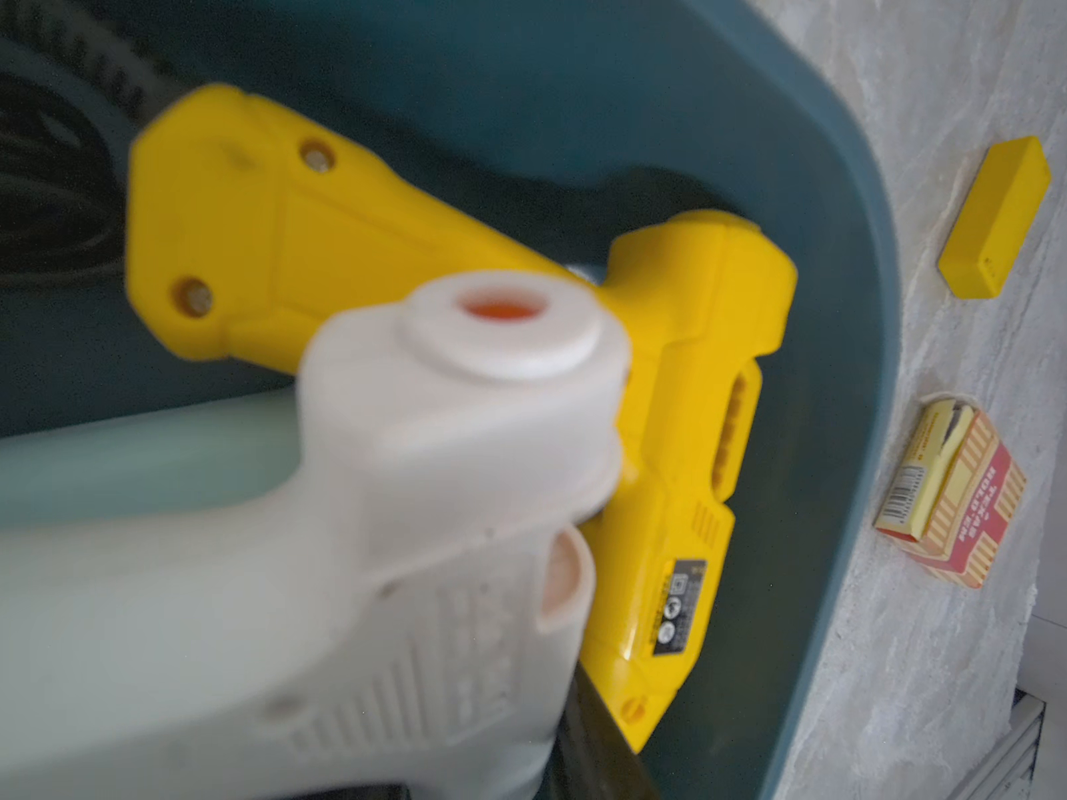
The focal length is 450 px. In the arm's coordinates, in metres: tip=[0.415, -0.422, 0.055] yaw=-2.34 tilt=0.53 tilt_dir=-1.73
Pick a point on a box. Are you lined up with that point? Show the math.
Box: pixel (955, 490)
Spot straight below the gripper: (431, 596)
Offset right in the picture ≈ 0.267 m
Offset up in the picture ≈ -0.004 m
Picture right, in the arm's axes = (cos(yaw), sin(yaw)) = (cos(-2.34), sin(-2.34)) = (-0.696, -0.718)
Picture up, in the arm's axes = (-sin(yaw), cos(yaw)) = (0.718, -0.696)
Move = offset right × picture right + offset up × picture up = 0.267 × (-0.696, -0.718) + (-0.004) × (0.718, -0.696) = (-0.189, -0.189) m
New position = tip + move = (0.415, -0.422) + (-0.189, -0.189) = (0.226, -0.611) m
Distance to move = √((-0.189)² + (-0.189)²) = 0.267 m
Lined up (within 0.02 m)? 0.267 ≥ 0.02, so no
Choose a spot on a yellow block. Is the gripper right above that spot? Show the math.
Yellow block: pixel (1013, 179)
Spot straight below the gripper: (431, 596)
Offset right in the picture ≈ 0.259 m
Offset up in the picture ≈ 0.128 m
Picture right, in the arm's axes = (cos(yaw), sin(yaw)) = (cos(-2.34), sin(-2.34)) = (-0.696, -0.718)
Picture up, in the arm's axes = (-sin(yaw), cos(yaw)) = (0.718, -0.696)
Move = offset right × picture right + offset up × picture up = 0.259 × (-0.696, -0.718) + 0.128 × (0.718, -0.696) = (-0.088, -0.275) m
New position = tip + move = (0.415, -0.422) + (-0.088, -0.275) = (0.327, -0.697) m
Distance to move = √((-0.088)² + (-0.275)²) = 0.289 m
Lined up (within 0.02 m)? 0.289 ≥ 0.02, so no
